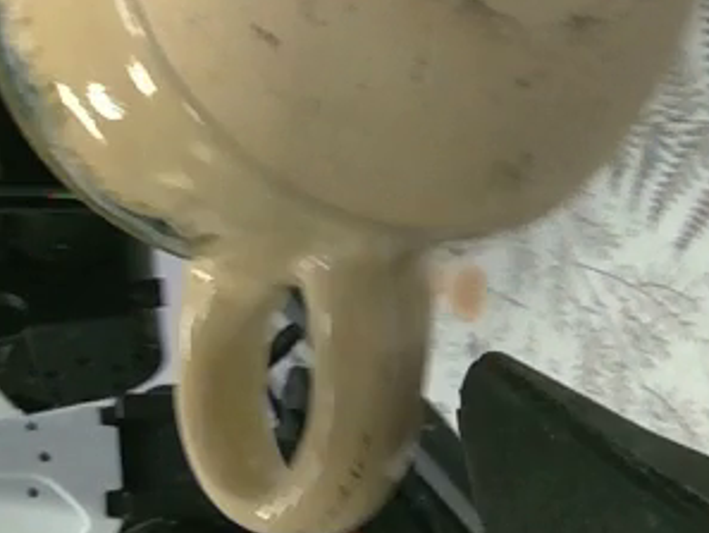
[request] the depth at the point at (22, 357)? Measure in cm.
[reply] About 34.0 cm
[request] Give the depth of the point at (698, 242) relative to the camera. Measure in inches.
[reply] About 15.7 in
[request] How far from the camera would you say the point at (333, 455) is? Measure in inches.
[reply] About 5.5 in
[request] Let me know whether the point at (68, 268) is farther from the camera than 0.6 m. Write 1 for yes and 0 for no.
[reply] 0
